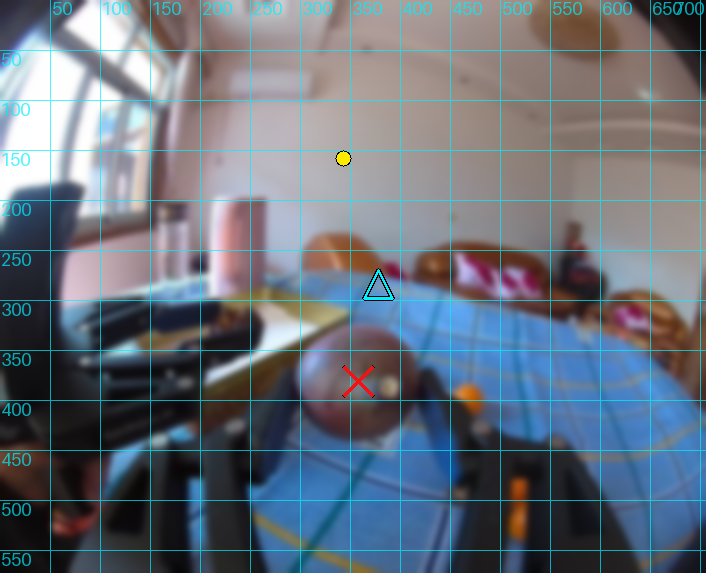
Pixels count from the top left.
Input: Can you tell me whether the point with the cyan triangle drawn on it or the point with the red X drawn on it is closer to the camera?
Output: point with the red X drawn on it
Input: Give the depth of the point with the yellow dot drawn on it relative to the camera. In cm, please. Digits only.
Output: 236.3
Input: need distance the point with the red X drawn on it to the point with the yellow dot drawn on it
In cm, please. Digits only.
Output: 269.3
